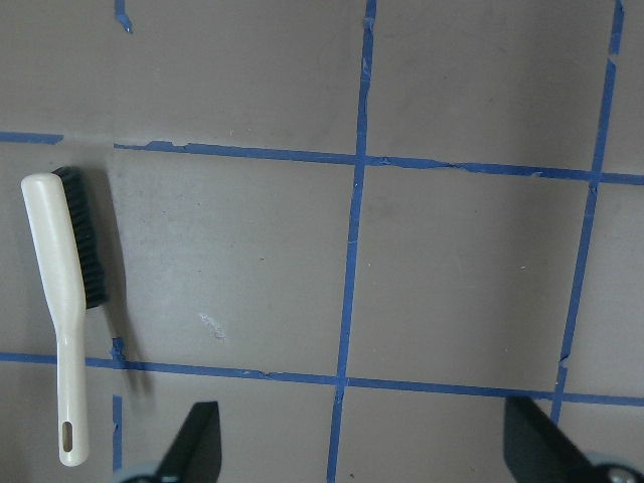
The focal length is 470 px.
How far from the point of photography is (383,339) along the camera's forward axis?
0.502 metres

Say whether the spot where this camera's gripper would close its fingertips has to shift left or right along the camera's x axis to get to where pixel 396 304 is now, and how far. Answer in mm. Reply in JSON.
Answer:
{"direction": "right", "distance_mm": 65}

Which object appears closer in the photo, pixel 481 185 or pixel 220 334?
pixel 481 185

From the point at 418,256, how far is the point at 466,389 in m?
0.159

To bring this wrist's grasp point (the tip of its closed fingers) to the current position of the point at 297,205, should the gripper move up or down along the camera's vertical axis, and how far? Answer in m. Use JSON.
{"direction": "up", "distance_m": 0.094}

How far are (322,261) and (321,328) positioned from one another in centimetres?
7.4

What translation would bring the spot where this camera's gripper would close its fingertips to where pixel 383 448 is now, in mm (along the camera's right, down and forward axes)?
(55, 174, 363)

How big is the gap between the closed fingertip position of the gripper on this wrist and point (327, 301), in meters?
0.336

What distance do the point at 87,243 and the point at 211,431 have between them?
1.360 ft

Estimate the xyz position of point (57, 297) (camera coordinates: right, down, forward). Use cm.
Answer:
(-25.1, 5.3, 44.1)

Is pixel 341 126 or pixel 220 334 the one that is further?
pixel 220 334

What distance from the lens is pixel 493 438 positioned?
0.519 metres

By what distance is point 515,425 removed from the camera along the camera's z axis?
0.136 metres

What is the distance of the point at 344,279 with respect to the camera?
492 mm

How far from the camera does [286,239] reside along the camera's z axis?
48.6cm

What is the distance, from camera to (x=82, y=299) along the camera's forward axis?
450 mm

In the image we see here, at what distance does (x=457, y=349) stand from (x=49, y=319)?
442 millimetres

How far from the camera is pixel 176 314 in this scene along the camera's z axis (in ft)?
1.648

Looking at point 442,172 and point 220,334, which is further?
point 220,334

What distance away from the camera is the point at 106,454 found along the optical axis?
532 mm

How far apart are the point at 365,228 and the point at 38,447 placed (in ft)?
1.473

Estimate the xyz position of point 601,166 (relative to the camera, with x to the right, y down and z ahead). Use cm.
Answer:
(27.7, -7.5, 46.7)

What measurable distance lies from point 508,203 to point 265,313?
277 mm

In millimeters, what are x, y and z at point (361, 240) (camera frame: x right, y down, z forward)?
(39, -1, 484)

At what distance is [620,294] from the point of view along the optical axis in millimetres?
489
